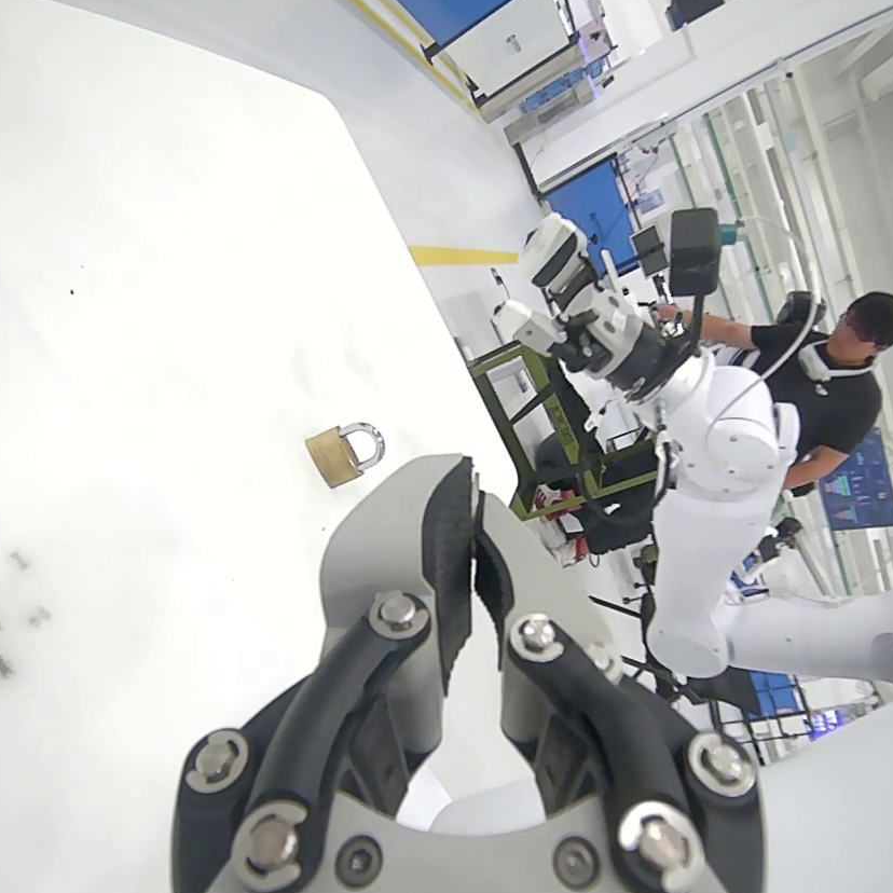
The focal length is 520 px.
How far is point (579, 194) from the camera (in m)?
4.967
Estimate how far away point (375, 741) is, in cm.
8.2
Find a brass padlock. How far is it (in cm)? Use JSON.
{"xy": [339, 465], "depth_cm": 41.5}
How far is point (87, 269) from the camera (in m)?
0.291
